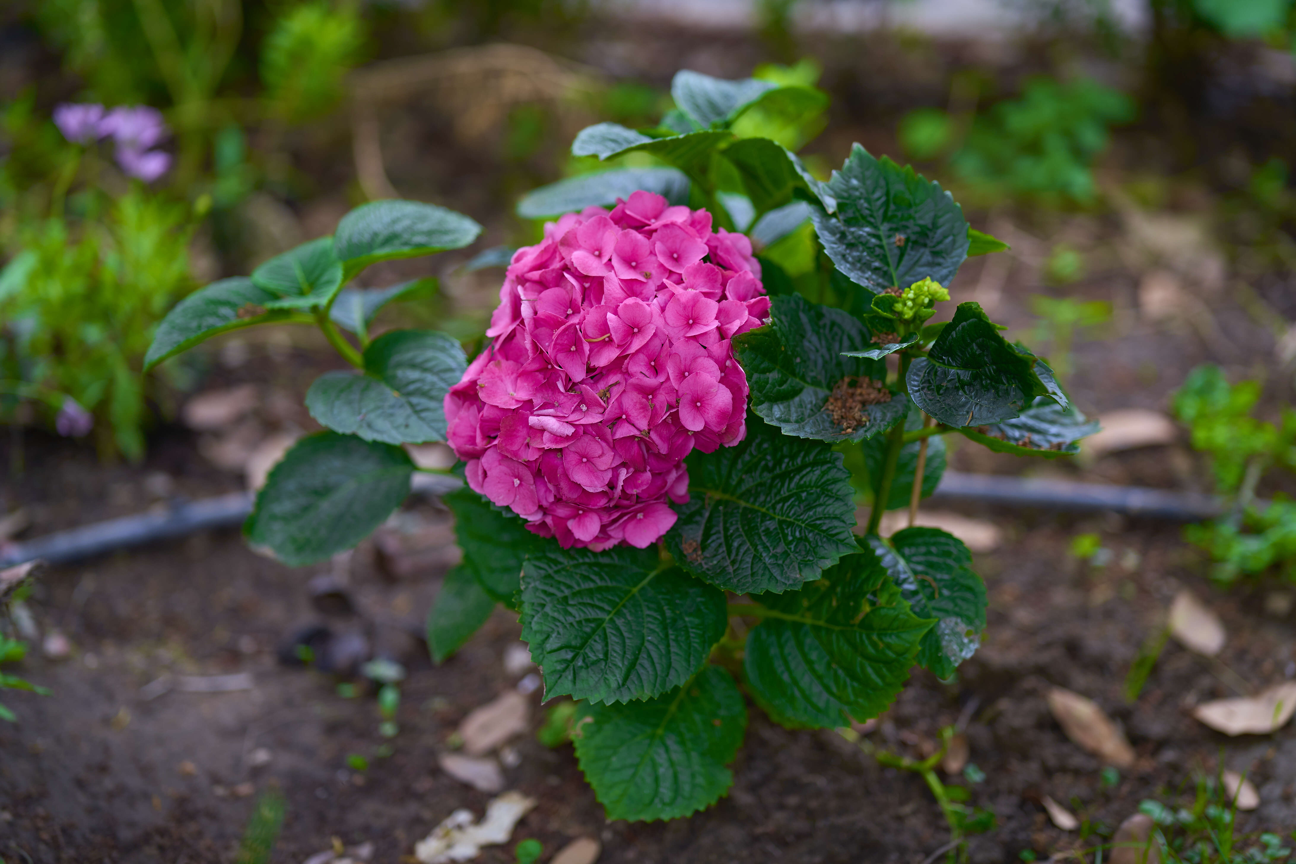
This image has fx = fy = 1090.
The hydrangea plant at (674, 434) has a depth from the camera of 18.7 inches.
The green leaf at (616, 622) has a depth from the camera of 19.4 inches.
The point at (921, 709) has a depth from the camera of 25.4 inches.
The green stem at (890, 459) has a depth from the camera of 21.0 inches.
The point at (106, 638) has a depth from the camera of 28.5 inches.
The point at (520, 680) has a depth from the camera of 27.9 inches.
